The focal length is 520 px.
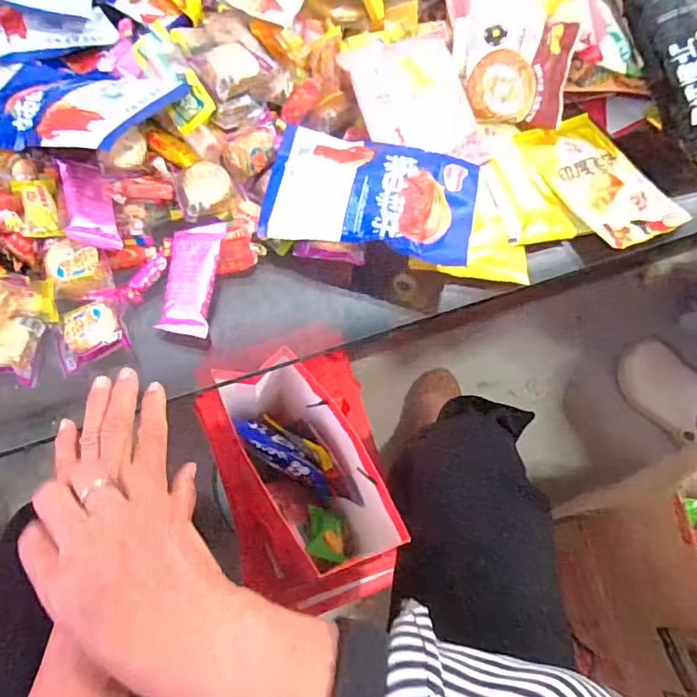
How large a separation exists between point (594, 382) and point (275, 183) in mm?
770

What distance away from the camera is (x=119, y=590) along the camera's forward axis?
0.235m

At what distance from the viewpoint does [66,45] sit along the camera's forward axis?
48.7 centimetres

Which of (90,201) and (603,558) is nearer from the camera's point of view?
(90,201)

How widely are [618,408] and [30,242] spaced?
0.942 metres

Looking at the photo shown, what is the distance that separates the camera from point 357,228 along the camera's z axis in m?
0.439

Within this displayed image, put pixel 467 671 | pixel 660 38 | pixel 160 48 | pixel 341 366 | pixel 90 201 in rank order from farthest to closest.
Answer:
1. pixel 341 366
2. pixel 660 38
3. pixel 160 48
4. pixel 90 201
5. pixel 467 671

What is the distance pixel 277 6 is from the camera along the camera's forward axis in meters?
0.475

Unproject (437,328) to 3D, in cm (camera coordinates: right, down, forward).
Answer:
(16.5, -3.7, 103.7)

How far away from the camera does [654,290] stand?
3.631ft

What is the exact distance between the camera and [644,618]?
1.750ft

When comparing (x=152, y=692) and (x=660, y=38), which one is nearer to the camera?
(x=152, y=692)

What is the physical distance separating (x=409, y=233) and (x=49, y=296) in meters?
0.293

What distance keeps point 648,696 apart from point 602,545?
144 millimetres

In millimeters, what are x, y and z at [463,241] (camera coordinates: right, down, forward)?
(92, -88, 451)

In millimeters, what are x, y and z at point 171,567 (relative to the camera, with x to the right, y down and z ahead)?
(-89, 110, 249)

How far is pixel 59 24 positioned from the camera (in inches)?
19.52

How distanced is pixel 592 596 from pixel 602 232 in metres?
0.391

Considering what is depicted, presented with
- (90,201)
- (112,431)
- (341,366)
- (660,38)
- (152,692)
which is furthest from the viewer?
(341,366)

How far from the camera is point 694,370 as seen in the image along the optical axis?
0.934m

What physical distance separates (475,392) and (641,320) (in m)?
0.351

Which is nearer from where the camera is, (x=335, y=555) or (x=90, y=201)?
(x=90, y=201)

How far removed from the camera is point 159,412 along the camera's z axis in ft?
1.180
